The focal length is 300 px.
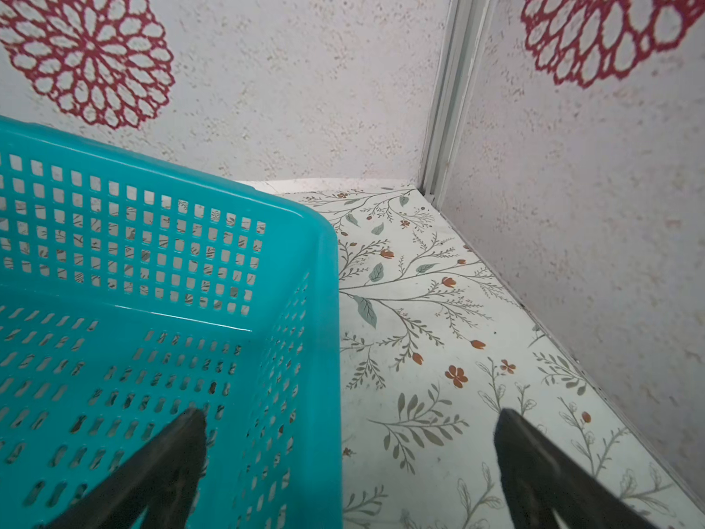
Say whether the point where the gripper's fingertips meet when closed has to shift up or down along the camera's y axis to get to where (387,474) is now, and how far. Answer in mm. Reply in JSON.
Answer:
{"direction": "down", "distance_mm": 69}

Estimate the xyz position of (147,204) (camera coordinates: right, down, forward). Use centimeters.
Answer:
(-13.8, -3.8, 19.8)

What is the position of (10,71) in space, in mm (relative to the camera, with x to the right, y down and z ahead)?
(-391, -207, 332)

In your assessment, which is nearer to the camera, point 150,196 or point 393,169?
point 150,196

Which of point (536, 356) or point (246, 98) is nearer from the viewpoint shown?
point (536, 356)

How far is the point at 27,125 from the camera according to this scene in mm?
178

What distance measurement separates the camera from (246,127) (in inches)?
16.72

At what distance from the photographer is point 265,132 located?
435 millimetres

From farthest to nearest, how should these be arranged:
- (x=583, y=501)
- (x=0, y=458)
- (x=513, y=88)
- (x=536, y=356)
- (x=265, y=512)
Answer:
(x=513, y=88) → (x=536, y=356) → (x=0, y=458) → (x=265, y=512) → (x=583, y=501)

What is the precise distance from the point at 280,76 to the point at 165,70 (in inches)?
5.54

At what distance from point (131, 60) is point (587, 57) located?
0.495 metres

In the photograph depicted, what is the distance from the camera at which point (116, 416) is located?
0.177m

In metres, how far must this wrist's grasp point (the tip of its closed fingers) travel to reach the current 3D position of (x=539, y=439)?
0.053

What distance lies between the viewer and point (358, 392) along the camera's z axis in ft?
0.716

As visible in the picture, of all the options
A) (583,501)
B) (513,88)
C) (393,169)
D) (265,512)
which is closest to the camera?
(583,501)

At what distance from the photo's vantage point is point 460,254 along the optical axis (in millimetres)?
356

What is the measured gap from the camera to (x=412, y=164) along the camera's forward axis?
520mm

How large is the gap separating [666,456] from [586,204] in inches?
8.11

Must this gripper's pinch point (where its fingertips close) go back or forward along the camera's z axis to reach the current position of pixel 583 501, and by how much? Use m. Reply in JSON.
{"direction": "back", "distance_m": 0.034}

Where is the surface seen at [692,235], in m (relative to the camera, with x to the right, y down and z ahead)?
(0.245, -0.020, 0.213)

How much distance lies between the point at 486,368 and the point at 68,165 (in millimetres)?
321

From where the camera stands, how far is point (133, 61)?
35.5 cm

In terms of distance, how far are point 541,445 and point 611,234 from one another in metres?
0.272

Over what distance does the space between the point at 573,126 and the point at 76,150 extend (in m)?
0.405

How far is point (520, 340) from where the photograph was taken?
0.264m

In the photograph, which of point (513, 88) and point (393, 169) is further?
point (393, 169)

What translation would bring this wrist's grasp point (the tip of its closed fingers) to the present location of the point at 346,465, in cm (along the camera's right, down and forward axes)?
(-0.3, 6.6, 8.7)
